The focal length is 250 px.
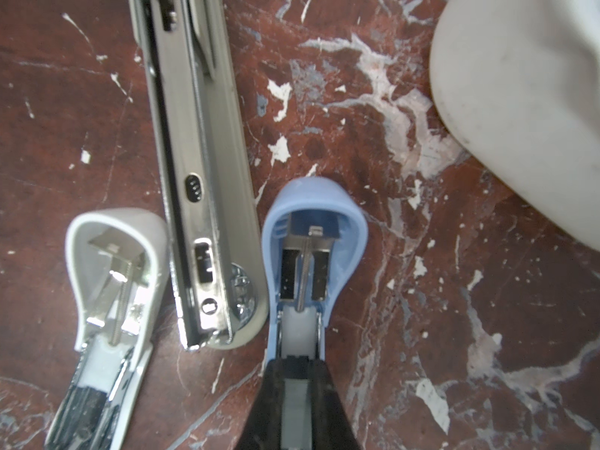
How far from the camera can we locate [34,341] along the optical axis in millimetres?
105

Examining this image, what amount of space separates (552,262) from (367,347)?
3.91 inches

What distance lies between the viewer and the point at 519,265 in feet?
0.41

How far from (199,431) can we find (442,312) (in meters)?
0.12

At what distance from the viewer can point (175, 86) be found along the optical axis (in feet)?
0.28

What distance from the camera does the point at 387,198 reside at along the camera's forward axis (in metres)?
0.12

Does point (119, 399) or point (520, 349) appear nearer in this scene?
point (119, 399)

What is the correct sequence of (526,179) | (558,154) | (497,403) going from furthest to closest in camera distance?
(497,403) > (526,179) > (558,154)

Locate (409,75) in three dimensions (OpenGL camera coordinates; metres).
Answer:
(0.051, 0.065, -0.120)

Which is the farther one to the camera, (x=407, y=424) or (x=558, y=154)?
(x=407, y=424)

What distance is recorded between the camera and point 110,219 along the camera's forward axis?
0.223 ft

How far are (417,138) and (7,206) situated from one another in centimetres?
18.2

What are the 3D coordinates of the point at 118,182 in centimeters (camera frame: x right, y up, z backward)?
(-7.9, 1.7, -10.8)

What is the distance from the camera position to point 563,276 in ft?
0.42

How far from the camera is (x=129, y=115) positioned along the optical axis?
108mm

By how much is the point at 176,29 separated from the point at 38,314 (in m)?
0.12

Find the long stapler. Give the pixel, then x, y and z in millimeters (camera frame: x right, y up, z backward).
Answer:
(200,136), at (-34, 28, -85)

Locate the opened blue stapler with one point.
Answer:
(313, 195)

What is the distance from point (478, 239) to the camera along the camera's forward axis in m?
0.12
